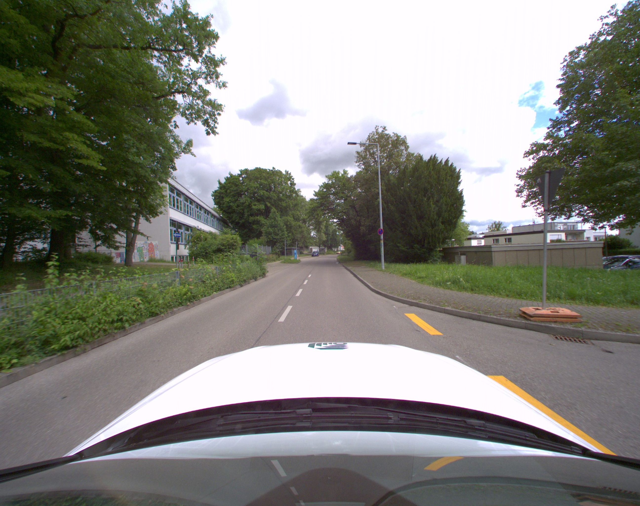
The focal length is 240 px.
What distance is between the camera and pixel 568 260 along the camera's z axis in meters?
13.6

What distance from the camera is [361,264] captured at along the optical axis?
23141 millimetres

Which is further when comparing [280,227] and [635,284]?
[280,227]

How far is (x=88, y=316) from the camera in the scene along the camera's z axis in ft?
13.1

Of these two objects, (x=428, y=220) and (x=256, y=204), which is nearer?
(x=428, y=220)

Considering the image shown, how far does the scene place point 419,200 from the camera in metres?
16.7

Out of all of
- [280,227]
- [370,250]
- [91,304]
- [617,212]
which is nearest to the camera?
[91,304]

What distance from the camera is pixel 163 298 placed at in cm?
589

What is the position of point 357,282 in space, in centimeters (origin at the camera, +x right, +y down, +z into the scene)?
(162, 148, 1173)

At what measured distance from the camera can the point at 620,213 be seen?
894cm

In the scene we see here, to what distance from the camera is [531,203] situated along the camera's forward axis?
27.4 m

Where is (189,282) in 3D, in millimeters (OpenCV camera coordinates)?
(-3925, 887, 6948)

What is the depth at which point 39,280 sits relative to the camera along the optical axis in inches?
388

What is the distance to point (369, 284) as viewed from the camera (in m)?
10.1

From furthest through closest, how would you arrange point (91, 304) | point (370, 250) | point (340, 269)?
point (370, 250) → point (340, 269) → point (91, 304)

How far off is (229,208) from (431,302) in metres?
52.3

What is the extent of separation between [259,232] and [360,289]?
47090 mm

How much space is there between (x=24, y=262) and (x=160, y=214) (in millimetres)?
6917

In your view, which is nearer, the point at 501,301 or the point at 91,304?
the point at 91,304

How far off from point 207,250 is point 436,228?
75.1 feet

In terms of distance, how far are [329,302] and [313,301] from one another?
0.49m

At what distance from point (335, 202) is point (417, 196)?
13.2 m

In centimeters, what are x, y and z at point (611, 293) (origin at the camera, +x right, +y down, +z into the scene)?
(747, 107, 623)
